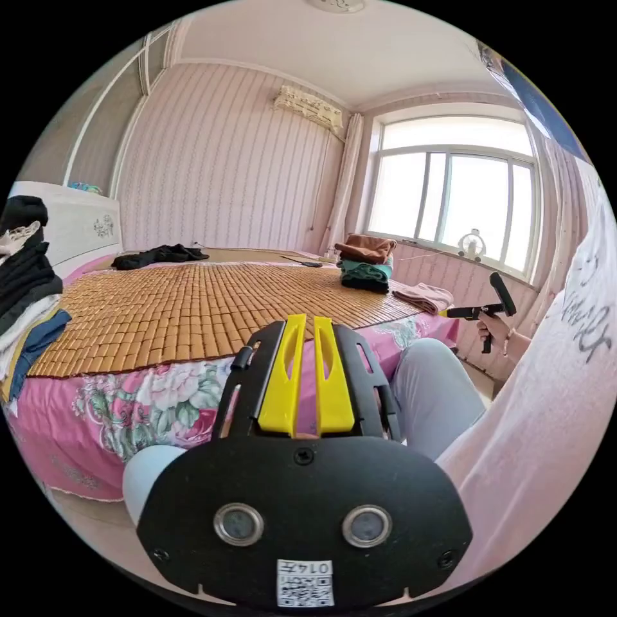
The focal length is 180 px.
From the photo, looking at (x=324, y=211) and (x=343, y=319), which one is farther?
(x=324, y=211)

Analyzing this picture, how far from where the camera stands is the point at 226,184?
1657mm

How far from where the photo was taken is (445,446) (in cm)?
24.2

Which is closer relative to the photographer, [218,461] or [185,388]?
[218,461]

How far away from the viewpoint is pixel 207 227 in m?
1.774

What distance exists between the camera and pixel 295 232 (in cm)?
244.0

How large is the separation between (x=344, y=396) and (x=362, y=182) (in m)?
2.995

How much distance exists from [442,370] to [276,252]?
78.66 inches

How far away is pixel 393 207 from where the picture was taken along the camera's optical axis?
6.898ft

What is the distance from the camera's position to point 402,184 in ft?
6.244

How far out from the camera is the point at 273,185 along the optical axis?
1954 millimetres

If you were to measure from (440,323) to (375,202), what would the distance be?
93.47 inches

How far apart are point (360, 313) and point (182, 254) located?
122.6 cm

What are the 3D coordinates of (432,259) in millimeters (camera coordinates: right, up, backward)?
(1307, 605, -1652)

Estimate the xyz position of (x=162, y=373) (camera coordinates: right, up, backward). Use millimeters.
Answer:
(-233, -89, -215)

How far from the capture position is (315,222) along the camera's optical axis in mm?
2531

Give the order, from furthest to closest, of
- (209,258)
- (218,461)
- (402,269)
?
(402,269) → (209,258) → (218,461)

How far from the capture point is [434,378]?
36.0 centimetres

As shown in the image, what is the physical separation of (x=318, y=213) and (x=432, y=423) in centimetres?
283.3

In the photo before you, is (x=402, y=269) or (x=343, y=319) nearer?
(x=343, y=319)

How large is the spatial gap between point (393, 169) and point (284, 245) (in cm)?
198.3

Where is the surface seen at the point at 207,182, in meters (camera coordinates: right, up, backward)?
(-1.198, 1.534, -1.525)

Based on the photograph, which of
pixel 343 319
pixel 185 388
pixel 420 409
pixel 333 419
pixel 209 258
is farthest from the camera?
pixel 209 258
